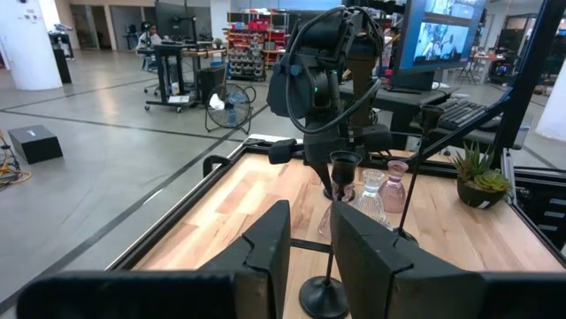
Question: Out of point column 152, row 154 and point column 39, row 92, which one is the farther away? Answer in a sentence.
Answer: Point column 39, row 92 is further.

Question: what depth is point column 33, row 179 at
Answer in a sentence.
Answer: The depth is 2.3 metres.

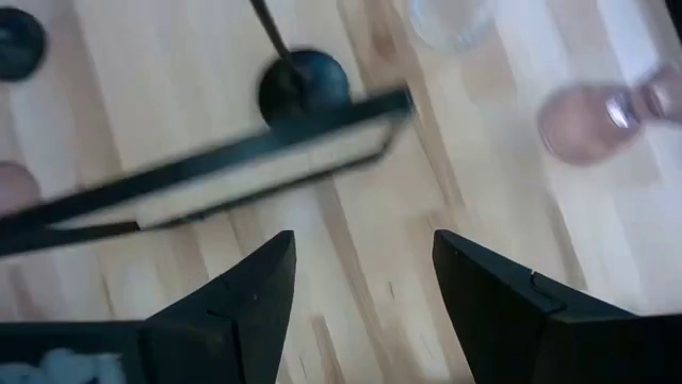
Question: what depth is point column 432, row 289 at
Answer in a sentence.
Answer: The depth is 0.3 metres.

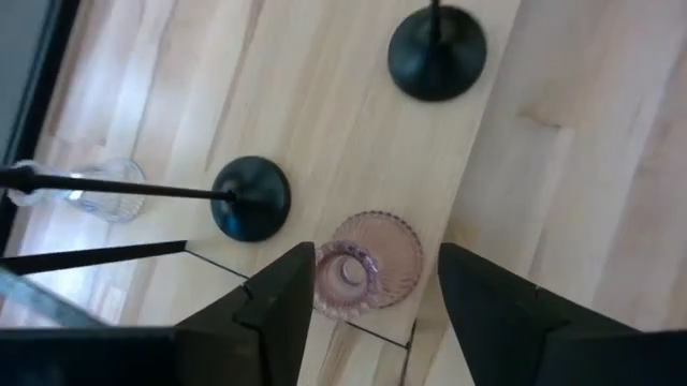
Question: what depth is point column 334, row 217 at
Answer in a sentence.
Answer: The depth is 0.3 metres.

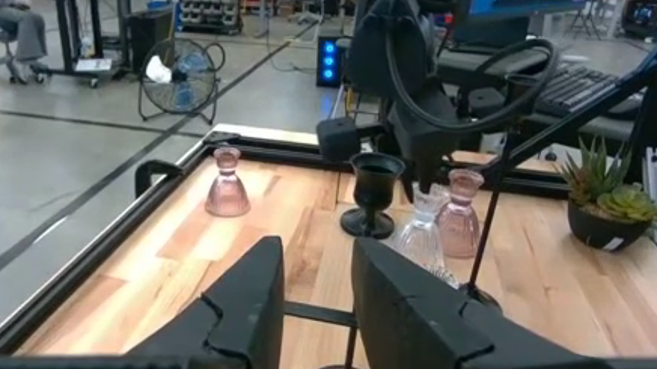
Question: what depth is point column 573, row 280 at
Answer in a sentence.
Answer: The depth is 0.5 metres.

